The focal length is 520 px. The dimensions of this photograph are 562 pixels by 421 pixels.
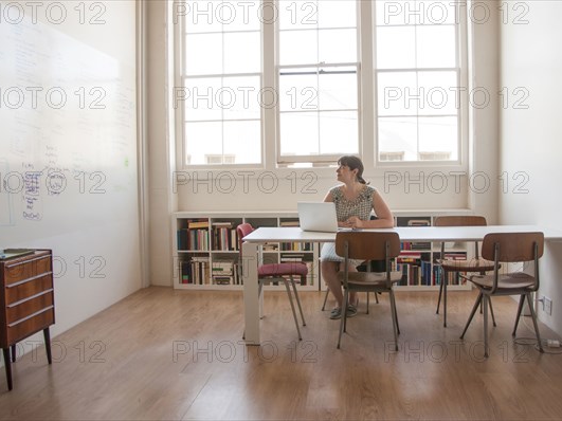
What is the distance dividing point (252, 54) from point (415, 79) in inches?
76.3

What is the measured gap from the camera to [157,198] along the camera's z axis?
6.10 metres

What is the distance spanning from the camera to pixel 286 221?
5.89 metres

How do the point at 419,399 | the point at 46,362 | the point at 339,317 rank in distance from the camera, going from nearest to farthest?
the point at 419,399
the point at 46,362
the point at 339,317

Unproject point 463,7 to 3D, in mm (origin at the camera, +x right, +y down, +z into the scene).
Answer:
(2062, -2297, 5937)

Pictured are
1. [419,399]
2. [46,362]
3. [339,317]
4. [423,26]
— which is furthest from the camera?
[423,26]

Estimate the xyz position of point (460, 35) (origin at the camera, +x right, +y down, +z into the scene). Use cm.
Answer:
(206, -200, 599)

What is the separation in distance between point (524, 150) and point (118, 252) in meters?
4.11

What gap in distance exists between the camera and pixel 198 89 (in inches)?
248

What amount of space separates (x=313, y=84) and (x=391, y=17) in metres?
1.16

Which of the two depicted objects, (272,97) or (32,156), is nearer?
(32,156)

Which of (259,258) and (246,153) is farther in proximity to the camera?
(246,153)

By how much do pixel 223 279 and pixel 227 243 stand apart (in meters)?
0.42

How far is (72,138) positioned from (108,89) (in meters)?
0.90

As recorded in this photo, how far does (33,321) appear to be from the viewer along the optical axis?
132 inches

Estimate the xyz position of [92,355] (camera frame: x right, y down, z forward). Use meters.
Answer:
(-1.36, 1.05, 3.77)

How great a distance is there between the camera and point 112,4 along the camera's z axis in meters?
5.30

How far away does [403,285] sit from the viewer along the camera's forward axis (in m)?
5.75

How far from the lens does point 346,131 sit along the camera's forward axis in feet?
20.1

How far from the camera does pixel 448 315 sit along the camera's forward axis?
474cm

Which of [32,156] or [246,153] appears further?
[246,153]

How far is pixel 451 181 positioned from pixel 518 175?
0.98m

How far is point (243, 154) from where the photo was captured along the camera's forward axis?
628cm
